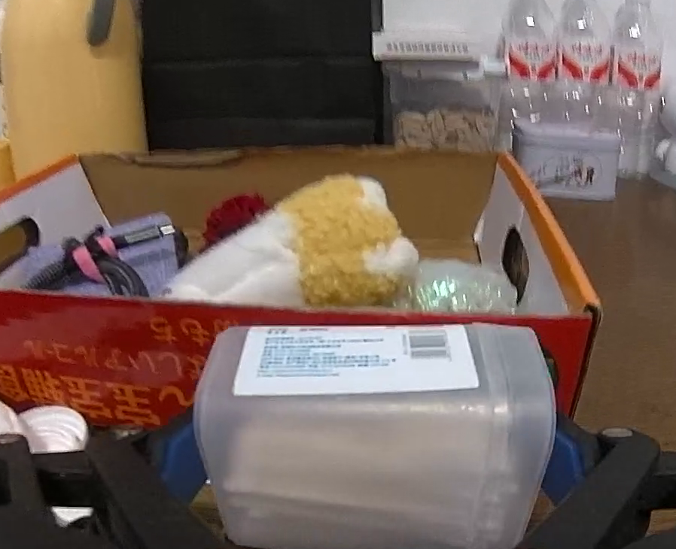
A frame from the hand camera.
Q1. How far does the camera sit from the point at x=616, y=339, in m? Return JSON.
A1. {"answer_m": 0.277}

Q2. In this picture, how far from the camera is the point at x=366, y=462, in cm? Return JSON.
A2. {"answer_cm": 9.3}

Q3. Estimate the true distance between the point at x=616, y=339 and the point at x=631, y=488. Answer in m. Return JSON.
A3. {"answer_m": 0.234}

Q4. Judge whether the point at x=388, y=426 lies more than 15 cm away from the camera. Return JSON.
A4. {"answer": false}

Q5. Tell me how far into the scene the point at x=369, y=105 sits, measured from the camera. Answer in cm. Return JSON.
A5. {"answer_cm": 52.8}

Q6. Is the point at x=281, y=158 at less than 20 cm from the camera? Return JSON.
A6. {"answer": false}

